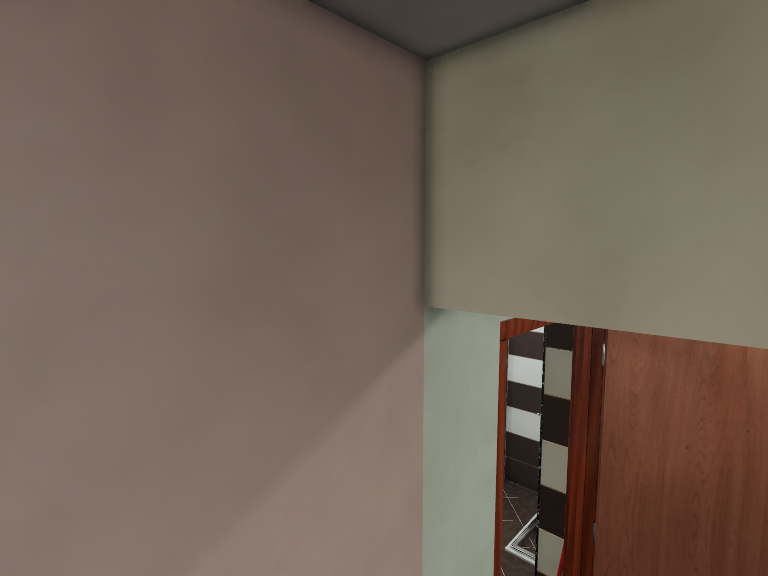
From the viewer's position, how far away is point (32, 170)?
1.222 ft

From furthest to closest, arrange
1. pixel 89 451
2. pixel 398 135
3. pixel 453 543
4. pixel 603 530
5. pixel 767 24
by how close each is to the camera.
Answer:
pixel 603 530 → pixel 453 543 → pixel 398 135 → pixel 767 24 → pixel 89 451

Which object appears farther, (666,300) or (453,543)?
(453,543)

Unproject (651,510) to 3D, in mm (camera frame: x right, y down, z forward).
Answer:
(1061, 883, 1678)

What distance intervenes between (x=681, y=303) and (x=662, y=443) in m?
1.451

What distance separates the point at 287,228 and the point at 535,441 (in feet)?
12.805

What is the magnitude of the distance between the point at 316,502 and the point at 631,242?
580 millimetres

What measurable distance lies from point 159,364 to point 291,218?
0.241 m

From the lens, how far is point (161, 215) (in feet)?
1.482

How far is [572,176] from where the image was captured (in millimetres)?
600

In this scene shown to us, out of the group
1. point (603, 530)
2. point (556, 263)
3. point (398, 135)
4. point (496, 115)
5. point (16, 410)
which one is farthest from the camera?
point (603, 530)

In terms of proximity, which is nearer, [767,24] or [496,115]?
[767,24]

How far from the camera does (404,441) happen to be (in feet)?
2.573

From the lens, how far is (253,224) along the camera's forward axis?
53.1 cm

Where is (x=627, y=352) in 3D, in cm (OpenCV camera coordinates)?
(94.9, 25.1, 164.8)

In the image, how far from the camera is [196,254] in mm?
482

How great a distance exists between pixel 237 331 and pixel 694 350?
5.631 feet

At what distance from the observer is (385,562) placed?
0.768 m

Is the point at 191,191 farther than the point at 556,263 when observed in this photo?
No

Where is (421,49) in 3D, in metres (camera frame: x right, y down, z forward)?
(0.063, -0.400, 0.710)

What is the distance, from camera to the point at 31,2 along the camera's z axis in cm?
36.4

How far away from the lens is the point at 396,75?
70.1 centimetres

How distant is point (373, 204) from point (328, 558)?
22.22 inches
